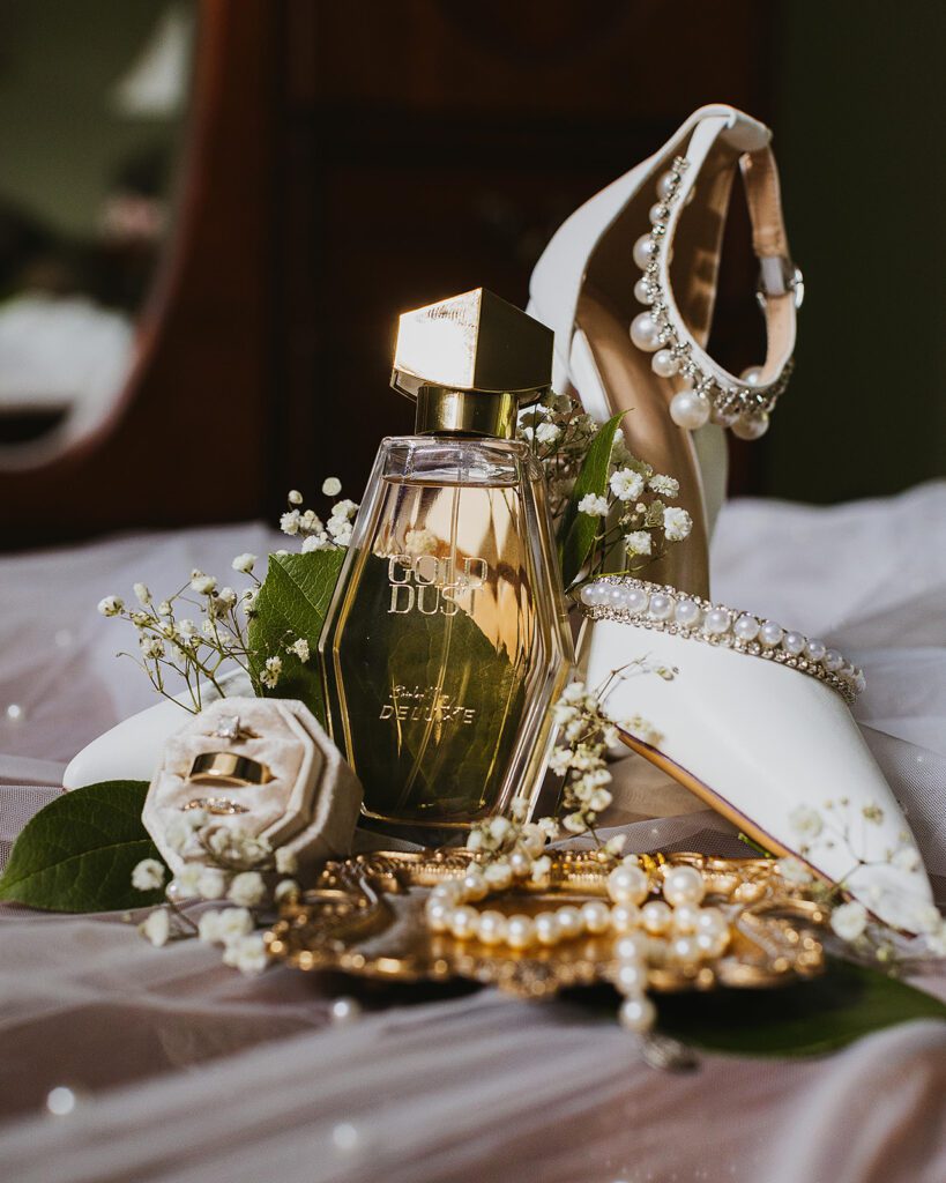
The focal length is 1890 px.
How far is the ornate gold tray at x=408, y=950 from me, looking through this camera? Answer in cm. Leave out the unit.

43.1

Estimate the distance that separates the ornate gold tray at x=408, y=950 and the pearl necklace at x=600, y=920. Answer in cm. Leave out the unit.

4.6

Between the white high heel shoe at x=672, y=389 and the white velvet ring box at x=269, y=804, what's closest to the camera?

white velvet ring box

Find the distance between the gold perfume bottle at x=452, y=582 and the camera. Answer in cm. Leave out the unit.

53.0

